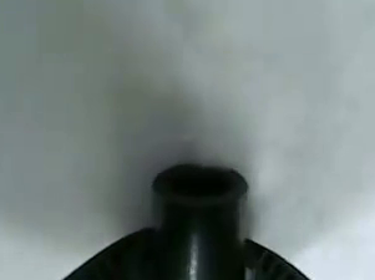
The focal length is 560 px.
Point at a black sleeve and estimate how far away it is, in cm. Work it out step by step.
Location: (200, 249)
Endpoints: (161, 258), (243, 258)
Apparent size = 243 − 161 = 82 px
True size ≈ 1.7 cm
Distance from the camera = focal length × true size ÷ apparent size = 560 × 1.7 ÷ 82 = 11.6 cm
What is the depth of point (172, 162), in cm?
12.1
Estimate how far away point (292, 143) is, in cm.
11.9
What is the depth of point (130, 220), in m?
0.127
